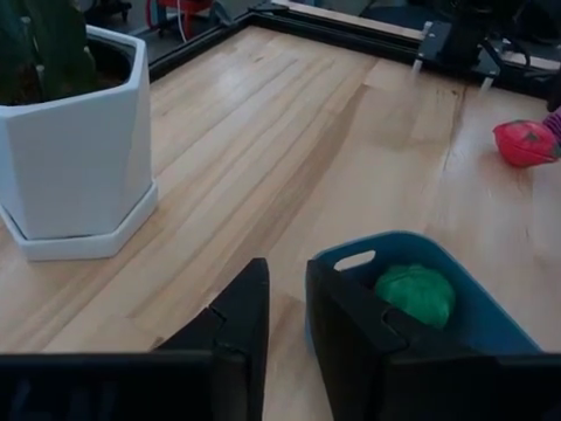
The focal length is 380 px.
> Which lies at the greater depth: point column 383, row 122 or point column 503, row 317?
point column 383, row 122
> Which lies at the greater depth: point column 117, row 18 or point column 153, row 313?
point column 117, row 18
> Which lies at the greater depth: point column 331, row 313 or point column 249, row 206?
point column 249, row 206
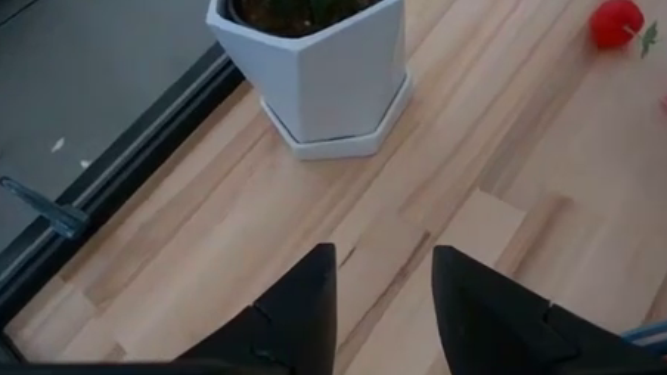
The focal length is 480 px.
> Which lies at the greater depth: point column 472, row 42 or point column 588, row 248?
point column 472, row 42
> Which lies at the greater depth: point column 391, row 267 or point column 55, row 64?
point column 55, row 64
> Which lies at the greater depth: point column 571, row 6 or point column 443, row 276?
point column 571, row 6
